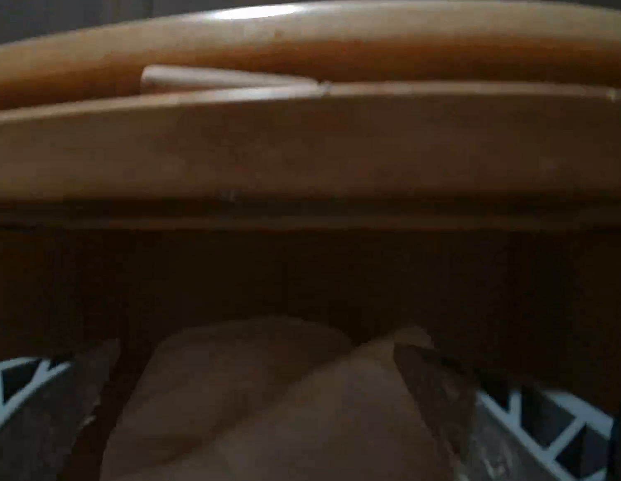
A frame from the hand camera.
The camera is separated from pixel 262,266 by 39 centimetres.
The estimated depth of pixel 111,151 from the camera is 9 centimetres.
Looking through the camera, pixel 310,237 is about 39 centimetres away.
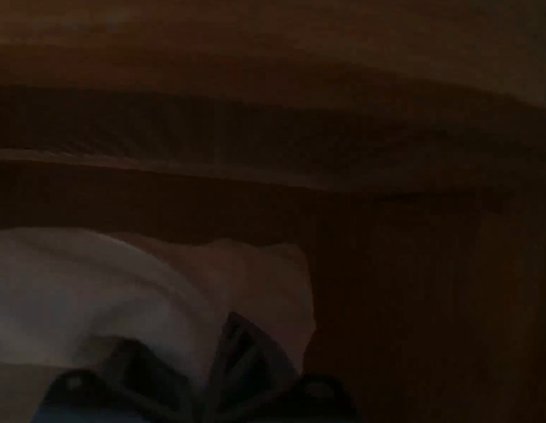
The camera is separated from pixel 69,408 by 6 centimetres.
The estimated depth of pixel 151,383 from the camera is 8 centimetres.
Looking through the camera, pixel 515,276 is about 13 centimetres away.
